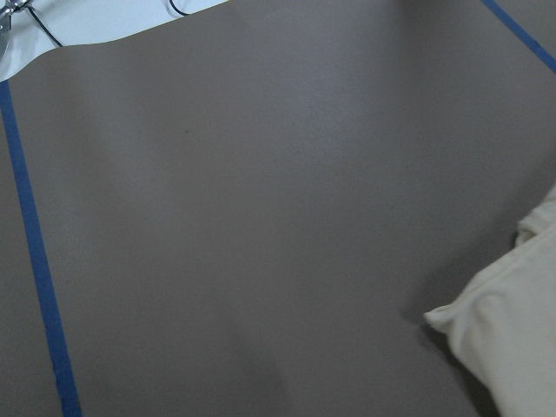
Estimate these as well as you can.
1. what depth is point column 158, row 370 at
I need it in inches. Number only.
9.0
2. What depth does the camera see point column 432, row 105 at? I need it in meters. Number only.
0.300
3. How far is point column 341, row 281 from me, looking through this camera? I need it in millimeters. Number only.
247
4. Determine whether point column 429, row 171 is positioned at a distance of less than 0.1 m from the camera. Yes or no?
No.
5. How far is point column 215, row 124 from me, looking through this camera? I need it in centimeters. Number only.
30.1
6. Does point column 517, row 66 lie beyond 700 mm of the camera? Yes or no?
No.
